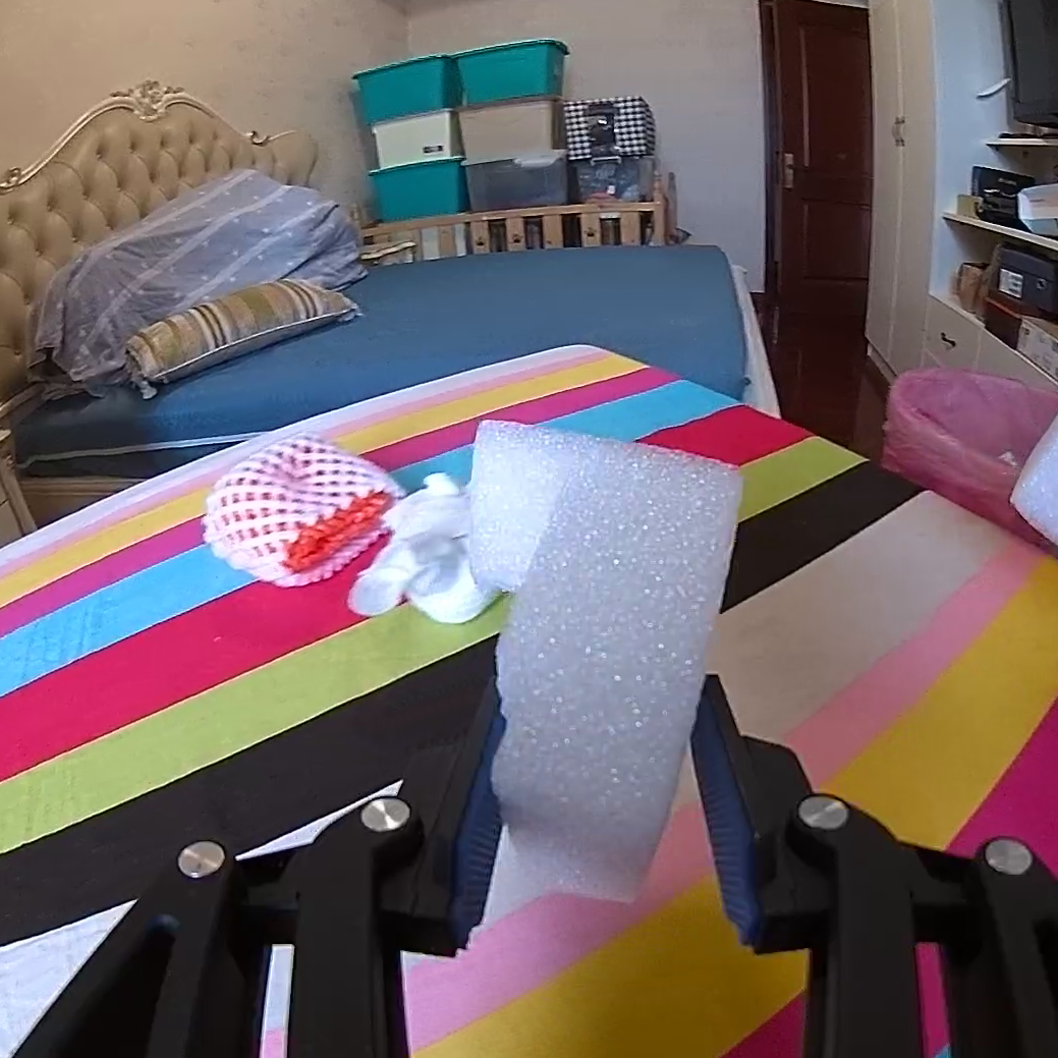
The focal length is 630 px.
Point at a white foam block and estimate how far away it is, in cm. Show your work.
Pixel: (599, 661)
Endpoints: (498, 648), (697, 695)
Size in pixels = √((697 - 498)² + (695 - 648)²) = 204 px
Real size ≈ 3.6 cm
Depth = focal length · real size / size in pixels = 630 · 3.6 / 204 = 11.1 cm
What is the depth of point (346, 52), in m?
2.58
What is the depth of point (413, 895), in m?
0.06
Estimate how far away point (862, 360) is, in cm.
296.4
